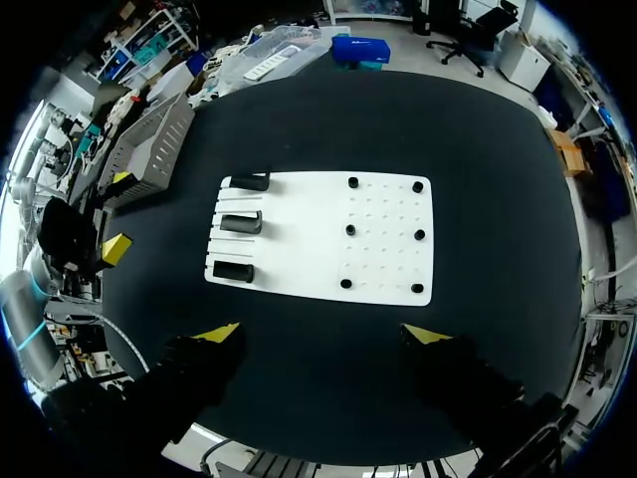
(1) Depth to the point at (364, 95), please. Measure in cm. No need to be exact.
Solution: 28 centimeters
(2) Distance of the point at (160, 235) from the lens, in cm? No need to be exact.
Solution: 31 centimeters
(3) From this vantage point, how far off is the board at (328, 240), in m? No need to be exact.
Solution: 0.24 meters
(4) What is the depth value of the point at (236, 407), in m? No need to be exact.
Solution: 0.24 meters
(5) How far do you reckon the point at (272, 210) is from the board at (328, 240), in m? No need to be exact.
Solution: 0.09 meters
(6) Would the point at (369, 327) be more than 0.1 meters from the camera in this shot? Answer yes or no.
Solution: yes
